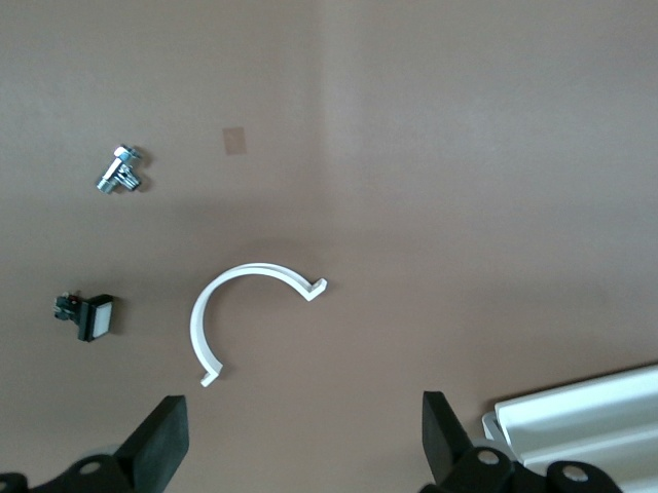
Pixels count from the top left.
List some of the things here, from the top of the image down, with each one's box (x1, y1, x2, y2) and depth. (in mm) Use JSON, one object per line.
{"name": "silver metal pipe fitting", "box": [97, 145, 142, 194], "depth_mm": 441}
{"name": "white curved plastic part", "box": [190, 263, 327, 387], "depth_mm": 489}
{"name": "black plastic part", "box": [78, 294, 113, 342], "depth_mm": 456}
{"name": "white plastic tray", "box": [496, 366, 658, 493], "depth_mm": 498}

